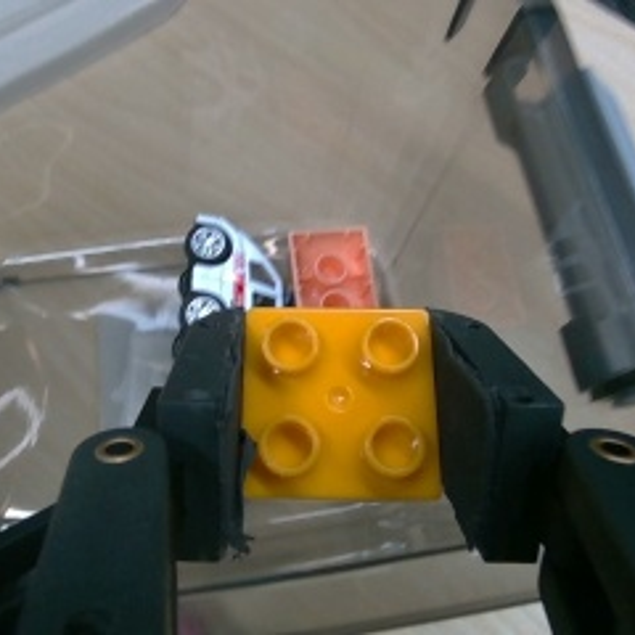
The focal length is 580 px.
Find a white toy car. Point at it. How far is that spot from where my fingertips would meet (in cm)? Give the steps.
Where the fingertips would meet: at (330, 350), depth ≈ 11.2 cm
White toy car: at (228, 279), depth ≈ 20.5 cm
Forward = object depth - fingertip depth = 20.5 - 11.2 = 9.3 cm
Right of the fingertips ≈ -2.9 cm
Down from the fingertips ≈ -2.0 cm
Total distance = √(forward² + right² + down²) = √(9.3² + (-2.9)² + (-2.0)²) = 9.9 cm
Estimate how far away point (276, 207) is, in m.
0.269
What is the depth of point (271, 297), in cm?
21.2
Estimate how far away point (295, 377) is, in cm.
9.6
